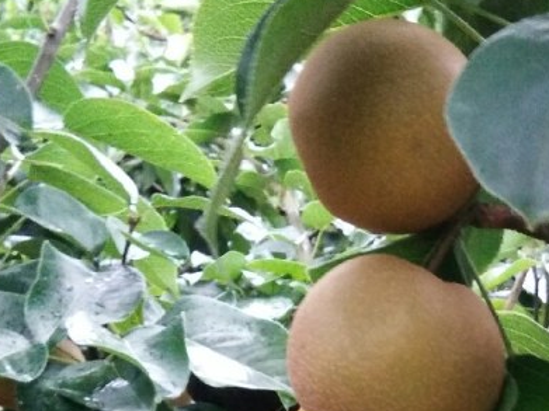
- true distance the spot at column 421, row 316 to the cluster of pears at column 388, row 303: 1.3 centimetres
- the spot at column 544, row 70 to the unripe pear at column 396, row 359 dist: 13.6 centimetres
- the unripe pear at column 396, row 359 observed depth: 73.0 centimetres
- sensor-to-cluster of pears distance: 73.0 centimetres
- range to the spot at column 400, row 373: 72.9 centimetres
